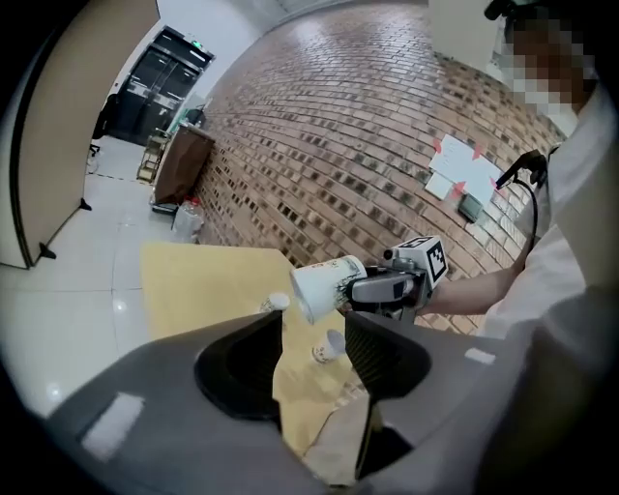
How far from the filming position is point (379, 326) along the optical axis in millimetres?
65

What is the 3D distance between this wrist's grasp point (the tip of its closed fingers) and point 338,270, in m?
0.067

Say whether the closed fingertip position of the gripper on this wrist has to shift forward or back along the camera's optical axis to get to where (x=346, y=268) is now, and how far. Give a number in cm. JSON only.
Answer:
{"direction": "forward", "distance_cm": 6.4}

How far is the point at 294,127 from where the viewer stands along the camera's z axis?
2.698 ft

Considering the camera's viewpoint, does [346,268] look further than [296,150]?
No

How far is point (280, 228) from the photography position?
0.805m

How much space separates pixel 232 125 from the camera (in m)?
1.263

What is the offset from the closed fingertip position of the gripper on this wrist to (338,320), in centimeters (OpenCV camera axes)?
(10.0, 27.8, 45.2)

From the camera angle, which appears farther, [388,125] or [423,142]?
[388,125]

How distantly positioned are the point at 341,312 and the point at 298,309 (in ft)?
0.784

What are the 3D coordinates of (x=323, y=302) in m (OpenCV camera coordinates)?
(0.012, 0.067, 0.153)

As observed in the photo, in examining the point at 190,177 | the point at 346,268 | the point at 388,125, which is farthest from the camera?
the point at 190,177

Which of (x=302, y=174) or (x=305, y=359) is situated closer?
(x=305, y=359)

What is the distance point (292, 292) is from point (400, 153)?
0.756 meters

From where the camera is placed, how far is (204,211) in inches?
51.49

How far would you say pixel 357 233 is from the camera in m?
0.612

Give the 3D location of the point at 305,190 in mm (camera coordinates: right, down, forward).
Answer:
(-37, -267, 747)

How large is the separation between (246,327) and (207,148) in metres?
1.868

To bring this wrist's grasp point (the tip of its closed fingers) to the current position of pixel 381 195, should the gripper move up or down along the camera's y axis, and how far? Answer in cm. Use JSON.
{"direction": "up", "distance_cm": 24.7}

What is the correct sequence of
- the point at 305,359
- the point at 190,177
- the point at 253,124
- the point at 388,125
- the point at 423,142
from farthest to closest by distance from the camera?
the point at 190,177, the point at 253,124, the point at 388,125, the point at 423,142, the point at 305,359

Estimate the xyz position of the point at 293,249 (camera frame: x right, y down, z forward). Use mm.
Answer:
(-97, 44, 759)

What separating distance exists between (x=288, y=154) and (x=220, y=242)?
0.880 metres

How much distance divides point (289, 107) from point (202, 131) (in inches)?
39.34

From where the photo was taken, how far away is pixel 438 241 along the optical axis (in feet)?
0.637

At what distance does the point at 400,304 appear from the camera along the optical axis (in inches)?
7.67

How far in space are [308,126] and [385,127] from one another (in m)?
0.465

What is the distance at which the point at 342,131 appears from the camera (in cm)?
66.5
